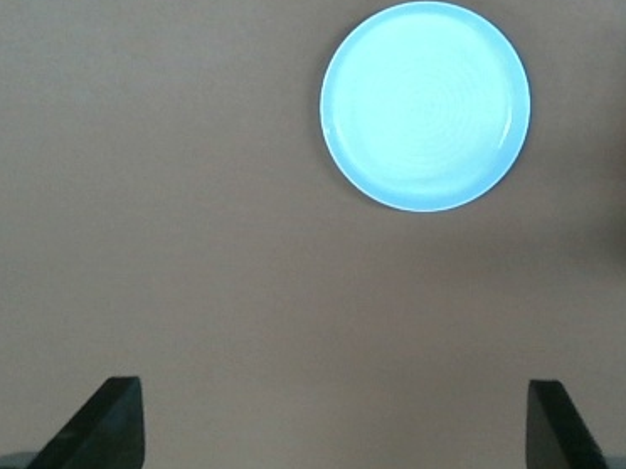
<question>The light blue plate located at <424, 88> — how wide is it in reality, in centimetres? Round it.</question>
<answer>roughly 19 cm</answer>
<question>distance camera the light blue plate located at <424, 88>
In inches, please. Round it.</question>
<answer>roughly 23 in</answer>
